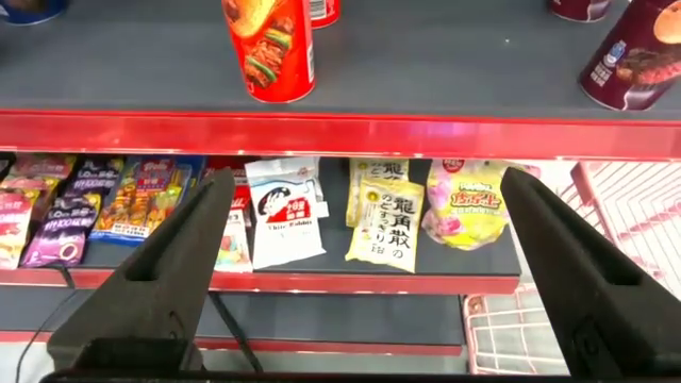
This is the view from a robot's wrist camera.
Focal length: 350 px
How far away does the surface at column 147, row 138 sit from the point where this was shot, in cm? Roughly 32.4 cm.
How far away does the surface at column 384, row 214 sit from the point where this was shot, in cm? Roughly 70.6 cm.
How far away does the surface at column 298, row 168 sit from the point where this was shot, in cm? Roughly 73.7 cm.
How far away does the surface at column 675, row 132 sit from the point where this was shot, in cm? Roughly 31.5 cm.
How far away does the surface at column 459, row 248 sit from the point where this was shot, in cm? Roughly 69.4 cm.
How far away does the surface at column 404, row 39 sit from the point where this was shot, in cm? Roughly 37.7 cm.
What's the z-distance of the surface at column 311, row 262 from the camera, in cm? Roughly 67.9 cm.
